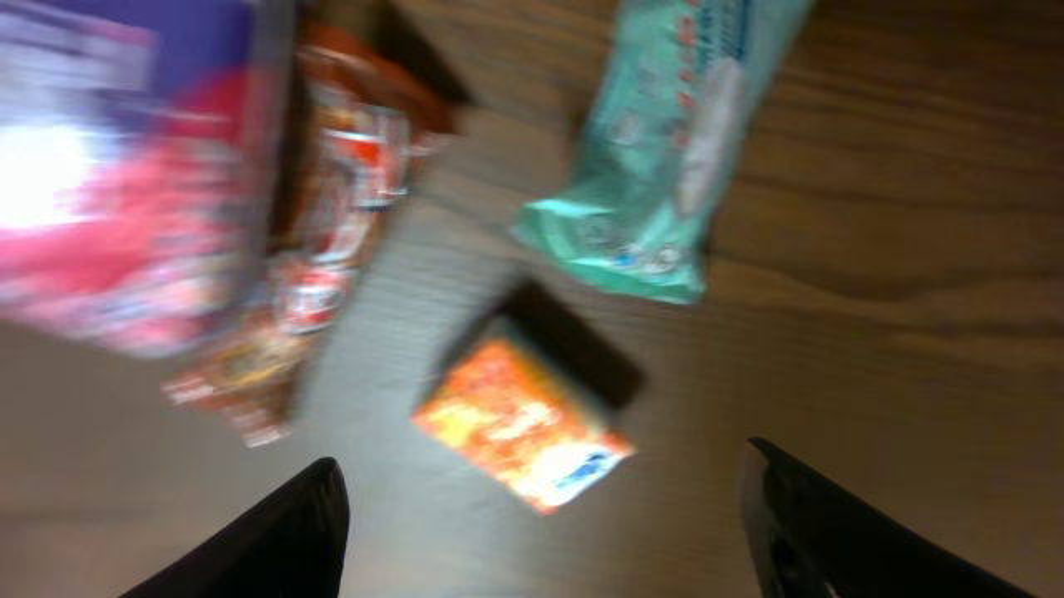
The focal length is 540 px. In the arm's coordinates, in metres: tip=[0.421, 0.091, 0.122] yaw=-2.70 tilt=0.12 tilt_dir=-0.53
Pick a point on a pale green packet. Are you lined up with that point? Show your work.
Pale green packet: at (619, 226)
Spot straight below the gripper: (550, 282)
Gap right in the image ~ 0.021 m
Gap up in the image ~ 0.032 m
Image right, in the arm's axes = (cos(yaw), sin(yaw)) = (cos(-2.70), sin(-2.70)) = (-0.904, -0.427)
Image up, in the arm's axes = (-sin(yaw), cos(yaw)) = (0.427, -0.904)
Move = gap right * image right + gap up * image up = 0.021 * (-0.904, -0.427) + 0.032 * (0.427, -0.904) = (-0.005, -0.038) m
New position = tip + move = (0.421, 0.091) + (-0.005, -0.038) = (0.416, 0.053) m
Distance to move = sqrt((-0.005)**2 + (-0.038)**2) = 0.038 m
Lined up (within 0.02 m)? 0.038 >= 0.02, so no
